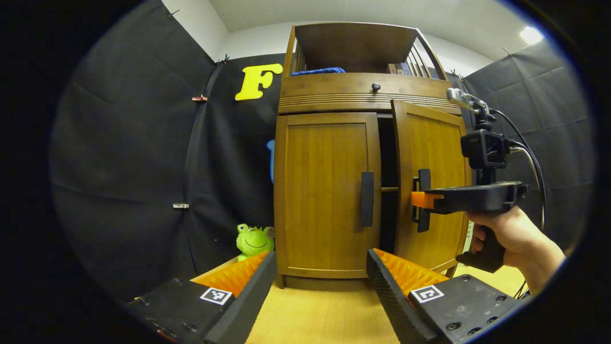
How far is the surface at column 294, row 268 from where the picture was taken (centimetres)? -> 47.9 centimetres
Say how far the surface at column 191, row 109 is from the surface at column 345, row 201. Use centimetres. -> 104.1 centimetres
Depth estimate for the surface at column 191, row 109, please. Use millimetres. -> 889 millimetres
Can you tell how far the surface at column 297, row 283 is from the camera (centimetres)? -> 52.0 centimetres
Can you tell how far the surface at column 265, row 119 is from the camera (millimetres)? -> 986 millimetres
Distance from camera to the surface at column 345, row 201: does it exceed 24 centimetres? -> yes
